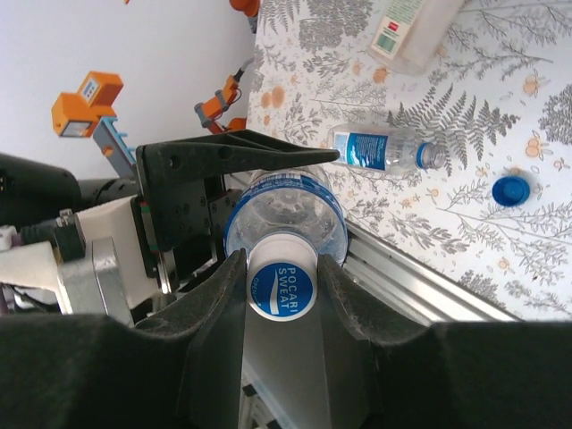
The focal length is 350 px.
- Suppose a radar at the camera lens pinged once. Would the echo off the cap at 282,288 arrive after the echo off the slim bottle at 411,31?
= no
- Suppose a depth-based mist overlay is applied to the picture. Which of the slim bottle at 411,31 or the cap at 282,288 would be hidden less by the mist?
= the cap
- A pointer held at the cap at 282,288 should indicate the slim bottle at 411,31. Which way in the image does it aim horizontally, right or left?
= right
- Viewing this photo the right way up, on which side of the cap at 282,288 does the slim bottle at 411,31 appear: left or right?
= right
